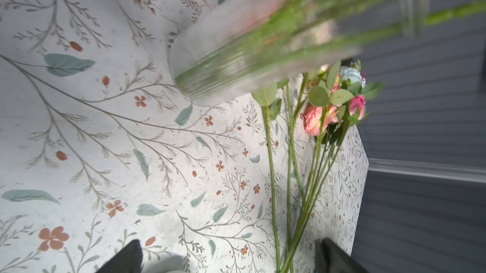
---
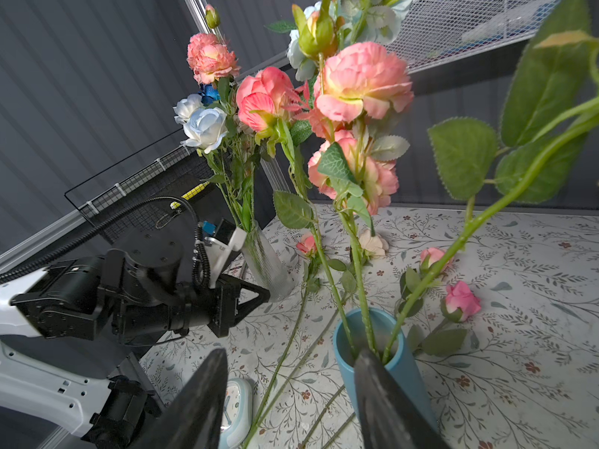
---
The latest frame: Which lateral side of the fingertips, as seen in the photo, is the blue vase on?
right

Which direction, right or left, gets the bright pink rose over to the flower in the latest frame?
left

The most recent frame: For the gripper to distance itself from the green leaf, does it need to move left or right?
left

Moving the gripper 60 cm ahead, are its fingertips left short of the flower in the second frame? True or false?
False

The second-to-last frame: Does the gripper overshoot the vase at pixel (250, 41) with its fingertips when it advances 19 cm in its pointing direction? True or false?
True

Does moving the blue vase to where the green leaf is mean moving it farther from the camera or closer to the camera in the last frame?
closer

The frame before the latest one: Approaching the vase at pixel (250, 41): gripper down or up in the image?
up

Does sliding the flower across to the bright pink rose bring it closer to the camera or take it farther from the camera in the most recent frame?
closer

